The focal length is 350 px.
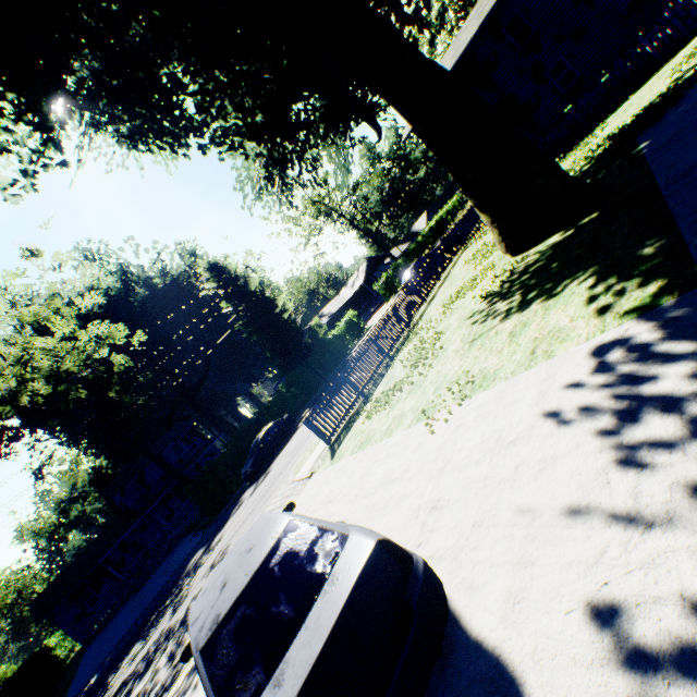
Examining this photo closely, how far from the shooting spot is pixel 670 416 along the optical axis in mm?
2867

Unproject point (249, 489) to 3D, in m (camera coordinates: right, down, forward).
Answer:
(-5.75, 8.23, 20.34)

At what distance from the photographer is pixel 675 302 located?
377 centimetres

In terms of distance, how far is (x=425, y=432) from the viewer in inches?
256

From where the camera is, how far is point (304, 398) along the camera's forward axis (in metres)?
31.8

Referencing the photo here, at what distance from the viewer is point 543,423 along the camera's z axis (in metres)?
4.05

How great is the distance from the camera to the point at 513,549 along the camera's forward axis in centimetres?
314

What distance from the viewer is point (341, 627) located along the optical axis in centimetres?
244

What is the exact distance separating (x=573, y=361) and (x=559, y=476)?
5.85ft

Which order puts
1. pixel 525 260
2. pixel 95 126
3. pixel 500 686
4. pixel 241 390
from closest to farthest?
pixel 500 686 → pixel 525 260 → pixel 95 126 → pixel 241 390

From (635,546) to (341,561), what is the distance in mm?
2137

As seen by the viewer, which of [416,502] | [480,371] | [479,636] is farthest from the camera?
[480,371]

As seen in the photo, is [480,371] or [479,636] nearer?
[479,636]

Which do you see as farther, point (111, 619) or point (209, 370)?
point (209, 370)

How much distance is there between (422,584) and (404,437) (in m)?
4.45

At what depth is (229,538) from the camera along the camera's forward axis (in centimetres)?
1438

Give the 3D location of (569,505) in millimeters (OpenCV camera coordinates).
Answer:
(1908, 1362, 3016)

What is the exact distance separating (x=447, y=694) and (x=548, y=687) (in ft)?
2.84

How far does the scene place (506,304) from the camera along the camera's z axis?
8055 mm

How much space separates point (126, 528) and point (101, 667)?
1924cm

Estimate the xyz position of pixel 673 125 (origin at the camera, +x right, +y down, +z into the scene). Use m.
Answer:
(7.29, -5.00, 7.82)

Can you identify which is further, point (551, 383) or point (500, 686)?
point (551, 383)

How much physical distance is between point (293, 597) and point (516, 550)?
198 centimetres
